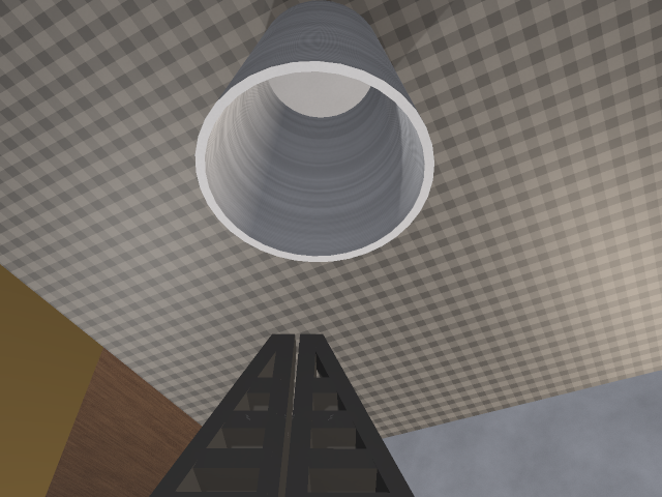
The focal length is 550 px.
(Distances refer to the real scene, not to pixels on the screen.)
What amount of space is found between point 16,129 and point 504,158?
0.24 meters

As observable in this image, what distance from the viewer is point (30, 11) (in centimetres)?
22.6

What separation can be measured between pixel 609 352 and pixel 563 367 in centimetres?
3.2

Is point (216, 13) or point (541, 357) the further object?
point (541, 357)

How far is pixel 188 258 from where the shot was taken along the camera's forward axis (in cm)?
31.8

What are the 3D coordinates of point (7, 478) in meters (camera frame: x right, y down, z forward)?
(-0.340, 0.242, 0.580)

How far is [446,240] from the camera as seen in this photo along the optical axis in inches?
12.11

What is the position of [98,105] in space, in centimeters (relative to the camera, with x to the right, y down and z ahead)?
(-10.7, -6.6, 25.4)

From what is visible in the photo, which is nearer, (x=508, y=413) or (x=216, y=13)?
(x=216, y=13)

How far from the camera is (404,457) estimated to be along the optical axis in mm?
659

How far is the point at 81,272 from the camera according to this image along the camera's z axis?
326 mm

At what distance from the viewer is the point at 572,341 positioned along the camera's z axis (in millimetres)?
366

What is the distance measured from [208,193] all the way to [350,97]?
95mm

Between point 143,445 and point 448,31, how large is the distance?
88.47 inches

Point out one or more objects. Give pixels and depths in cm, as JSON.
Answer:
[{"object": "cup", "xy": [316, 141], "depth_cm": 24.2}]

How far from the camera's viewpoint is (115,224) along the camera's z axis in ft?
0.99

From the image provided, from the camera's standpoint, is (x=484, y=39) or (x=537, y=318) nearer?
(x=484, y=39)

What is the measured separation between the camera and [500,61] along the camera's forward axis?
239 mm
